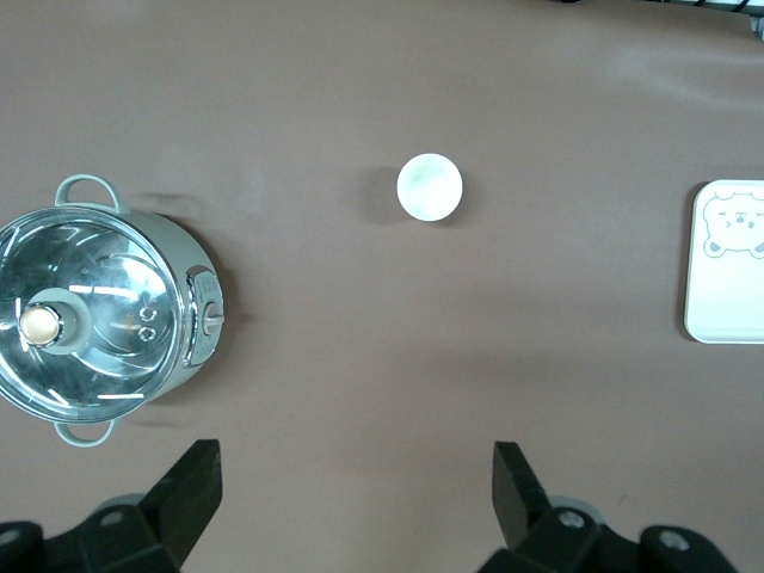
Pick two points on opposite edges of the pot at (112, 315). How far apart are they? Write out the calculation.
True size: about 24.3 cm
Edges: (20, 218), (159, 394)
Size in pixels = sqrt((159 - 20)^2 + (394 - 218)^2) = 224 px
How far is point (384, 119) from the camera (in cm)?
61.5
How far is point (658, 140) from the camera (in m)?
0.62
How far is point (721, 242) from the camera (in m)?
0.62
